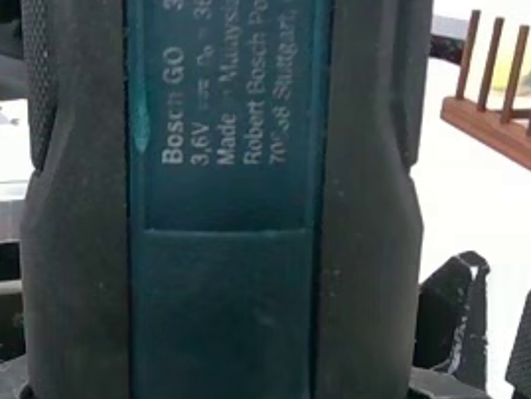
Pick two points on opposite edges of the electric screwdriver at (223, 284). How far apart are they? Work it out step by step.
Real span ≈ 3.5 cm
Endpoints: (24, 284), (415, 284)
Span in pixels = 415 − 24 = 391 px
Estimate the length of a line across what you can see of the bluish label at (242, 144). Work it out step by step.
Real span ≈ 1.5 cm
Endpoints: (133, 144), (322, 144)
Span in pixels = 322 − 133 = 189 px
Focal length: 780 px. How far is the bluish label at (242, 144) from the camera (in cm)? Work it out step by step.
Depth = focal length × real span ÷ span in pixels = 780 × 1.5 ÷ 189 = 6.2 cm
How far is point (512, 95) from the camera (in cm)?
67.1
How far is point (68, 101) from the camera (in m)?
0.064
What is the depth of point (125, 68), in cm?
6.1
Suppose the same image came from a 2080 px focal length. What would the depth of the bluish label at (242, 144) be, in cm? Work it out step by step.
Depth = focal length × real span ÷ span in pixels = 2080 × 1.5 ÷ 189 = 16.5 cm
